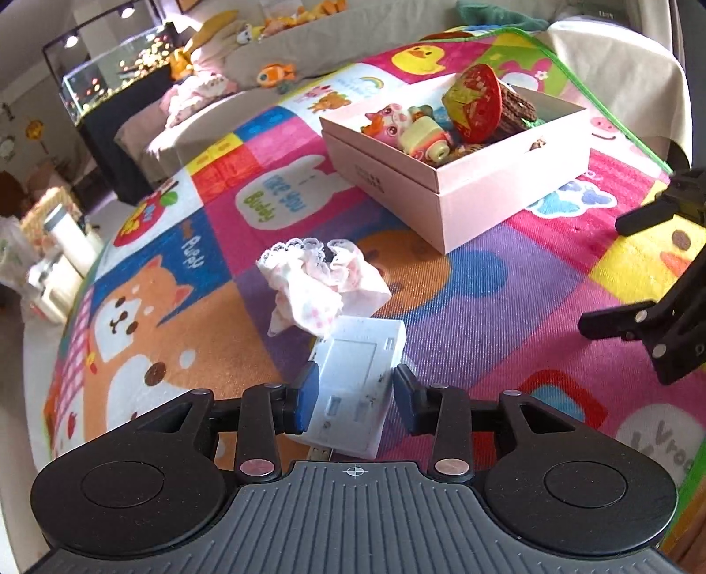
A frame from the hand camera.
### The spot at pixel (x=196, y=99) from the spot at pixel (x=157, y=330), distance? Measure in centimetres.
Roughly 187.6 centimetres.

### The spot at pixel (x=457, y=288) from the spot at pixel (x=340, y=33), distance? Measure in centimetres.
Roughly 142.2 centimetres.

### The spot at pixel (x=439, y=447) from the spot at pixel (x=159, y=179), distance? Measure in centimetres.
Roughly 207.7 centimetres.

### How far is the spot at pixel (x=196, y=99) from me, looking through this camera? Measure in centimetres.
Roughly 153.0 centimetres.

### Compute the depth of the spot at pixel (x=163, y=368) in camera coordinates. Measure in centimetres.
Roughly 22.4 centimetres.

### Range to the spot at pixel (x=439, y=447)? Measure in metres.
Roughly 0.068 metres.

